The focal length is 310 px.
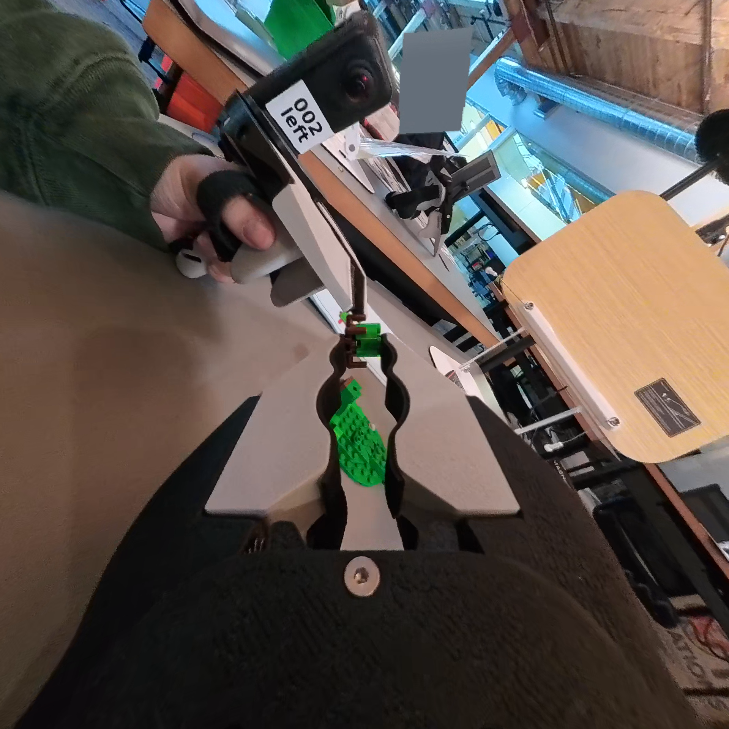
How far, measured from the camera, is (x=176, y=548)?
0.189ft

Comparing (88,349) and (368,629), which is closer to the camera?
(368,629)

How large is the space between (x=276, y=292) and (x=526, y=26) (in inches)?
274.21

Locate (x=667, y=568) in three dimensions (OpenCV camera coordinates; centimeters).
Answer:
(166.6, 112.5, 168.3)

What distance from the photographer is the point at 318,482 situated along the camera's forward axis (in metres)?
0.07

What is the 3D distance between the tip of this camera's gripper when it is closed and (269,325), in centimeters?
13.8

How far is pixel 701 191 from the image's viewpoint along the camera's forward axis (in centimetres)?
307.6

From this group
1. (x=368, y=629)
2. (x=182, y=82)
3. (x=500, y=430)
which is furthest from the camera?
(x=182, y=82)

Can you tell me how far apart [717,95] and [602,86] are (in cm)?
166.1

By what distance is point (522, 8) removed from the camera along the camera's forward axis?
170.52 inches

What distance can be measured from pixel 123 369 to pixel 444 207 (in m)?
0.60

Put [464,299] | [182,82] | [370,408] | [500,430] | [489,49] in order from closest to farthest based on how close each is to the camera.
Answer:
1. [500,430]
2. [370,408]
3. [464,299]
4. [182,82]
5. [489,49]

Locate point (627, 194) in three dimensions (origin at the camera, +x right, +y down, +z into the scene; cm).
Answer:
(37.4, -24.2, 43.5)

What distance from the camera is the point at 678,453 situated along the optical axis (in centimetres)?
39.8

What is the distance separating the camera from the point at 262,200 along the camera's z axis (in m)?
0.16

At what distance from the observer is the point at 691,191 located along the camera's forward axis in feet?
10.38

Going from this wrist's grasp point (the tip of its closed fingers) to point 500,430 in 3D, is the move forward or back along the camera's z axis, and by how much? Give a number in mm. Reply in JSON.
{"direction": "back", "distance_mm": 70}

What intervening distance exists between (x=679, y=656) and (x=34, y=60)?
13.863 feet

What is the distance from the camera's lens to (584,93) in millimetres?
3809

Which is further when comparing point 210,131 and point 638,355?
point 210,131

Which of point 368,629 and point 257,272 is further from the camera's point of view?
point 257,272

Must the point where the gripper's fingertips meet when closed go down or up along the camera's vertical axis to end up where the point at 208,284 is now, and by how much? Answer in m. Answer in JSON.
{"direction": "up", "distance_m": 0.048}

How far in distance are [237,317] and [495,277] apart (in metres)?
4.90

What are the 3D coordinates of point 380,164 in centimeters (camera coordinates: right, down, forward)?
(4.6, -56.3, 86.4)

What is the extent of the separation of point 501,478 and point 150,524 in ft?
0.25

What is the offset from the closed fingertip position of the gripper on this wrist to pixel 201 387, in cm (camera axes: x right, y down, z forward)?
(-9.9, 2.7, 3.2)

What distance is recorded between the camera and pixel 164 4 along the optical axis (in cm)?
26.8
